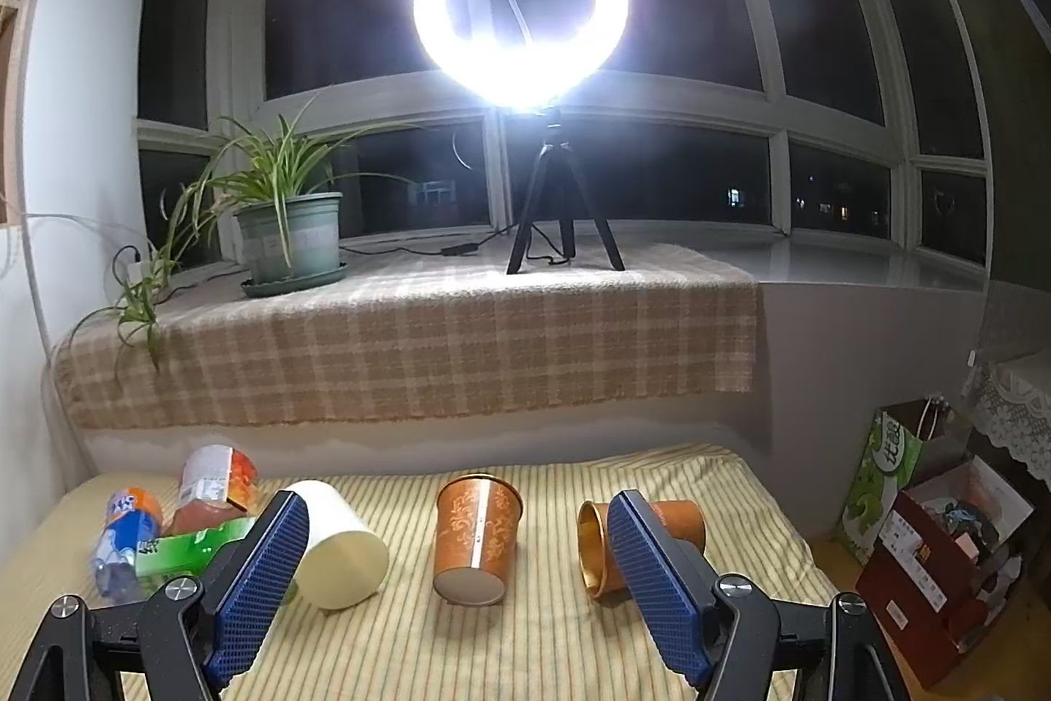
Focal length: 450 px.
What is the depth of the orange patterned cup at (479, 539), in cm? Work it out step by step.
Physical size ~ 6.0 cm
Edge pixels: (435, 538), (516, 541)
Size in pixels = sqrt((516 - 435)**2 + (541 - 538)**2) = 81 px
Depth = focal length * physical size / size in pixels = 450 * 6.0 / 81 = 33.3 cm
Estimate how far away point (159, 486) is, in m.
0.479
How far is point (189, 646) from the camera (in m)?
0.056
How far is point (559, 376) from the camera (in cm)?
45.7
